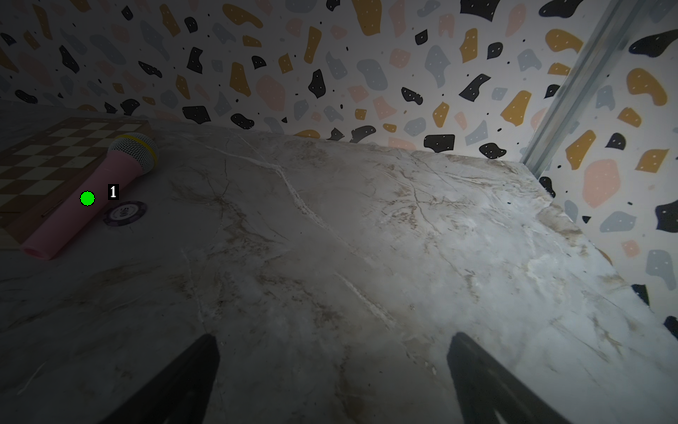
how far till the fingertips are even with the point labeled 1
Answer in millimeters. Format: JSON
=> {"estimate_mm": 163}
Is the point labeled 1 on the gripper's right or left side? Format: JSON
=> {"estimate": "left"}
